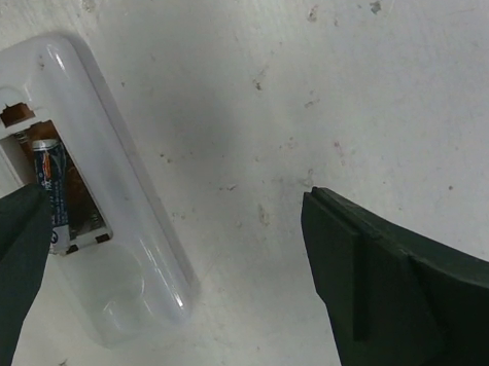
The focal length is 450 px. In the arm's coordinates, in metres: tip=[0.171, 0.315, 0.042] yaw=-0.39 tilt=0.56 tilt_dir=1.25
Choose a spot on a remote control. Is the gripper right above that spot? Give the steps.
Remote control: pixel (128, 188)
Where the gripper would land: (180, 159)
Error right in the picture ≈ -0.019 m
Error up in the picture ≈ -0.007 m
Picture right, in the arm's axes = (cos(yaw), sin(yaw)) = (cos(-0.39), sin(-0.39)) = (0.925, -0.380)
Picture up, in the arm's axes = (-sin(yaw), cos(yaw)) = (0.380, 0.925)
Move = error right × picture right + error up × picture up = -0.019 × (0.925, -0.380) + (-0.007) × (0.380, 0.925) = (-0.020, 0.001) m
Goal = tip + move = (0.171, 0.315) + (-0.020, 0.001) = (0.151, 0.316) m
Length of the move = √((-0.020)² + 0.001²) = 0.02002 m
Lined up (within 0.02 m)? 0.02002 ≥ 0.02, so no
